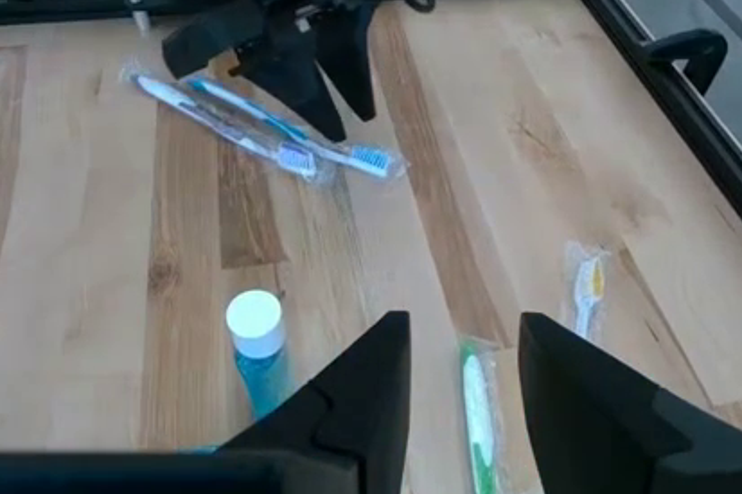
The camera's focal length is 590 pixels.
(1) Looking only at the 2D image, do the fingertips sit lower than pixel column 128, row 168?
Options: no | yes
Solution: yes
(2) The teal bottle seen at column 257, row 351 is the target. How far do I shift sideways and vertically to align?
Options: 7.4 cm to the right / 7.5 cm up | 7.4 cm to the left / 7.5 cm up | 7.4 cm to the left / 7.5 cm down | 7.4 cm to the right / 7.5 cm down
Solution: 7.4 cm to the left / 7.5 cm down
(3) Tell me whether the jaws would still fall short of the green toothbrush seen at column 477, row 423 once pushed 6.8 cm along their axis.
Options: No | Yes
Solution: Yes
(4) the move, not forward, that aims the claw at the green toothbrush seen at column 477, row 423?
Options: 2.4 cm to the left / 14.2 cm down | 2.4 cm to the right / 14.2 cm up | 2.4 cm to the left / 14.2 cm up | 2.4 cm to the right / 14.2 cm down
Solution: 2.4 cm to the right / 14.2 cm down
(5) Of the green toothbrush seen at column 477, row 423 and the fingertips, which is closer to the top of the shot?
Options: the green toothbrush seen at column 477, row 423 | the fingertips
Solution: the fingertips
